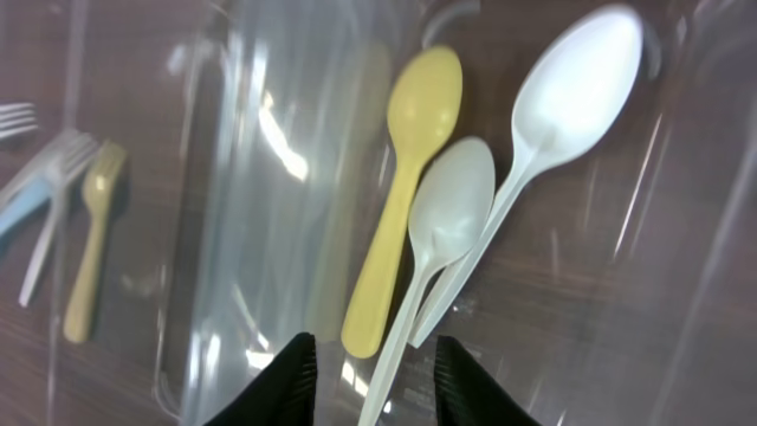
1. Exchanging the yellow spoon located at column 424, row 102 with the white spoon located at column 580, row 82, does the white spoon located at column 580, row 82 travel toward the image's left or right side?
left
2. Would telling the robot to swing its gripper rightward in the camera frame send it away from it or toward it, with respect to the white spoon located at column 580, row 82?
toward it
